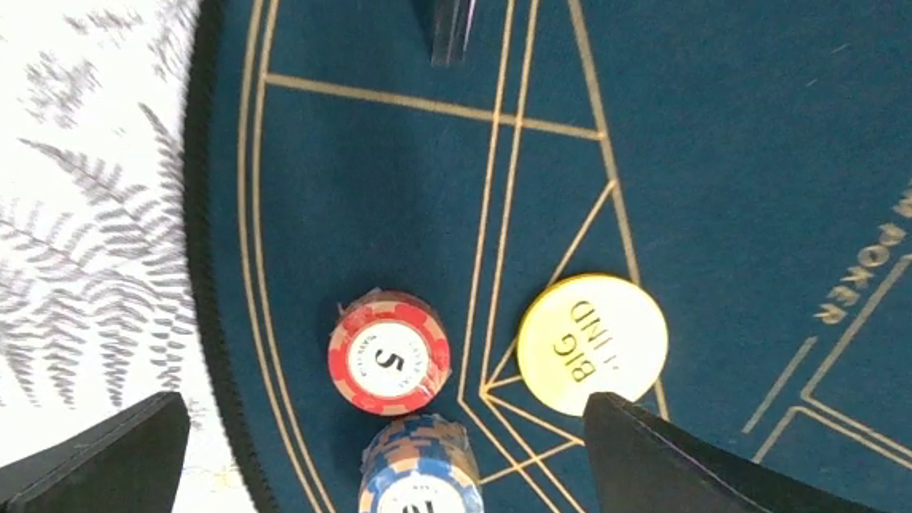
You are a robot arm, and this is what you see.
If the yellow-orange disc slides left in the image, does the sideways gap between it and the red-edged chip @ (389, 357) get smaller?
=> yes
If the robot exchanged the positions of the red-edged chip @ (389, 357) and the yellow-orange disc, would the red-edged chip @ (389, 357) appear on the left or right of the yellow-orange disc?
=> right
